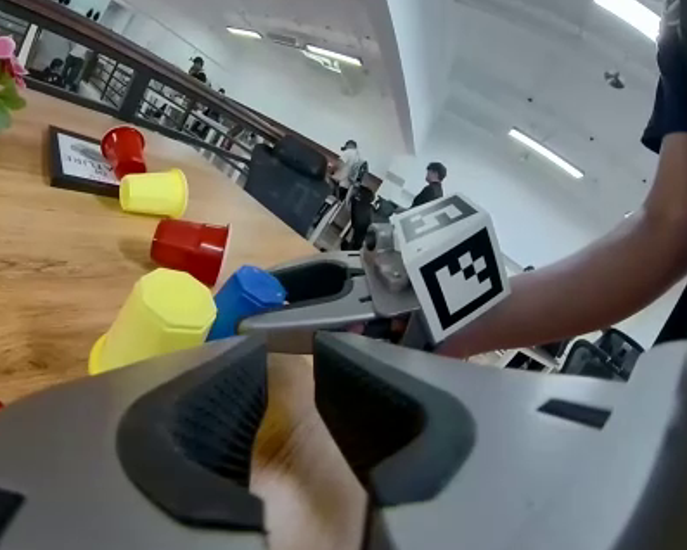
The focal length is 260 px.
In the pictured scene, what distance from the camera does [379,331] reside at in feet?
0.632

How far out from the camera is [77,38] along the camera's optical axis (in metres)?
0.273

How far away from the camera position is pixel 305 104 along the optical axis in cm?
428.4

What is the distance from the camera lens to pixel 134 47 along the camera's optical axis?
1.381ft

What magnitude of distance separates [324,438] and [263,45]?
6197mm

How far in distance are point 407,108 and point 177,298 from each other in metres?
3.265

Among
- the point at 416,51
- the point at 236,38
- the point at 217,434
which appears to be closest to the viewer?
the point at 217,434

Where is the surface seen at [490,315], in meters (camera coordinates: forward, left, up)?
(0.229, -0.128, -0.039)

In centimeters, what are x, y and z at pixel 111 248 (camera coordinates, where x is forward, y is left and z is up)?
(20.2, 23.2, 1.5)

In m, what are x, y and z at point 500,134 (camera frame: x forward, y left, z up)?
(3.860, -2.809, 2.210)

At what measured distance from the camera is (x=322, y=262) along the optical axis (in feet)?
0.802

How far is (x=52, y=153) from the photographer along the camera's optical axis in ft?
0.626

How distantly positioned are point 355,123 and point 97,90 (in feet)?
15.794

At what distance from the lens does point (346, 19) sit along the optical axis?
2.730 m

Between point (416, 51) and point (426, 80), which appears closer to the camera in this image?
point (416, 51)

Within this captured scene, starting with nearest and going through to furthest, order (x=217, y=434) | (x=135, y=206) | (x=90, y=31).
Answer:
(x=217, y=434), (x=135, y=206), (x=90, y=31)

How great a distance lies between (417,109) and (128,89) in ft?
10.762

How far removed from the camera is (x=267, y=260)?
433 mm

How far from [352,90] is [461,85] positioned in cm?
196.2

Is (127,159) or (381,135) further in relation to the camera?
(381,135)

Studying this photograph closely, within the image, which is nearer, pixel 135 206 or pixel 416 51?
pixel 135 206

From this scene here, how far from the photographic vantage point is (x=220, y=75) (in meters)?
3.919

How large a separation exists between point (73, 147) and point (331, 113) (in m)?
4.924
